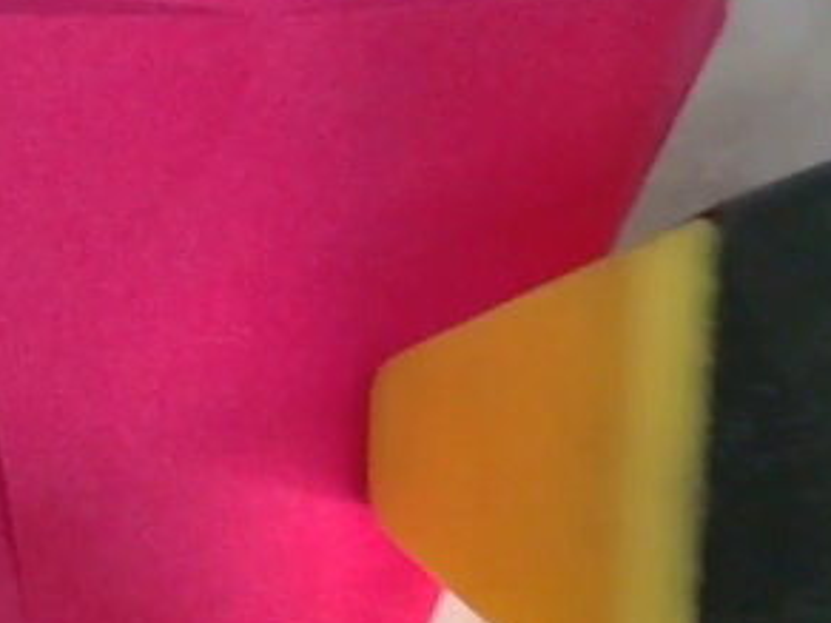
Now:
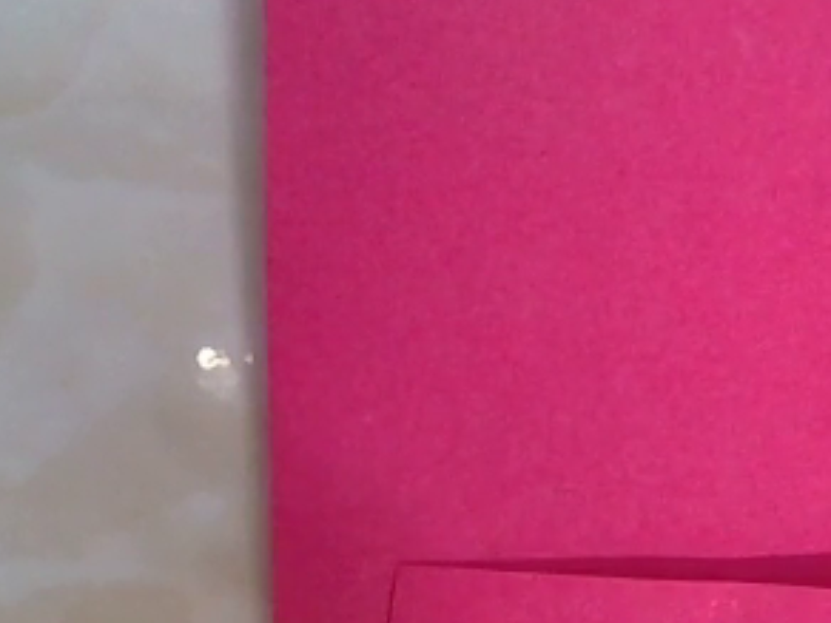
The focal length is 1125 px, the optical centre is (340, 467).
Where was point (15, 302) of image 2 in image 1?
out of view
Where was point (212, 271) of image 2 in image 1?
out of view
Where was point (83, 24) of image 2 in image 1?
out of view
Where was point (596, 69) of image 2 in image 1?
out of view
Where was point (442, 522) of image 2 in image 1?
out of view
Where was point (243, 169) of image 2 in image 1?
out of view
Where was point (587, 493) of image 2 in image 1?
out of view
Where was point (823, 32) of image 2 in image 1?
out of view
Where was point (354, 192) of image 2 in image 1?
out of view
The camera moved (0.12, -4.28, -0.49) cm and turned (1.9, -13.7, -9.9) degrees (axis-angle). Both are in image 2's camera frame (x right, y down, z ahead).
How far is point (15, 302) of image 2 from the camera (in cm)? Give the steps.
Same point in image 1: out of view, so can't triangulate
Depth ≈ 8.2 cm
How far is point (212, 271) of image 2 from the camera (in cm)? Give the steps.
Same point in image 1: out of view, so can't triangulate
Depth ≈ 8.5 cm
